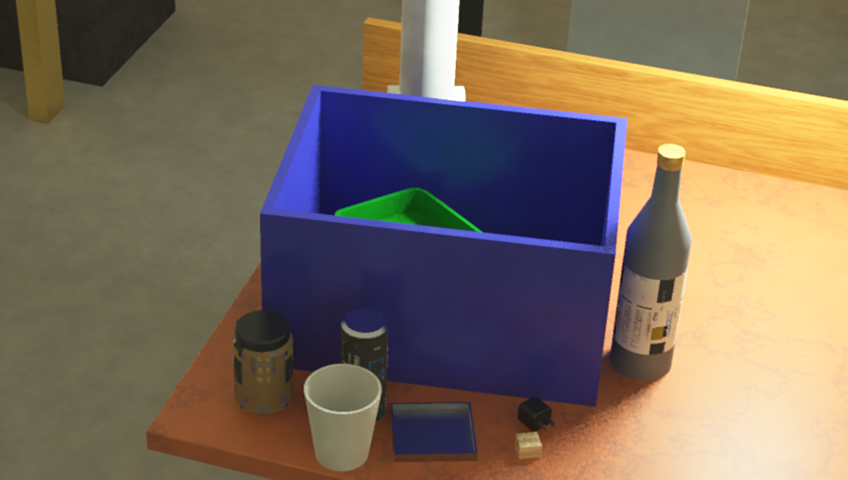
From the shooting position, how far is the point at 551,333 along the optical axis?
1.87 metres

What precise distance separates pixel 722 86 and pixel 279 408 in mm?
833

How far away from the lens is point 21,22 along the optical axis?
373.2cm

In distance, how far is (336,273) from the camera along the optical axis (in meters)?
1.86

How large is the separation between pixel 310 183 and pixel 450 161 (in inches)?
7.19

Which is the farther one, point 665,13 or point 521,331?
point 665,13

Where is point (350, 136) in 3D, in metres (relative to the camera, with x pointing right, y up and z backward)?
(-0.095, 0.133, -2.098)

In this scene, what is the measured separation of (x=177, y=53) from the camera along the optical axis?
4.19 metres

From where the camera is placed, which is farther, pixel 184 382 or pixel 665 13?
pixel 665 13

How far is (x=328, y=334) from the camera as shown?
1917 millimetres

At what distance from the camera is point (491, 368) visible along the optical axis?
6.267 feet

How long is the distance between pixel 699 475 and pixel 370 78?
90.3 cm

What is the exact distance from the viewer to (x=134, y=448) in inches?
116.48

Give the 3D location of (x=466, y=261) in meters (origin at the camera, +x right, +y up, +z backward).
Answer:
(0.048, -0.024, -1.829)

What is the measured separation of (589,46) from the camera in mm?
3611

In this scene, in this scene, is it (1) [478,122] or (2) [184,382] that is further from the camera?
(1) [478,122]

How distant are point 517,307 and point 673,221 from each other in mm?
202
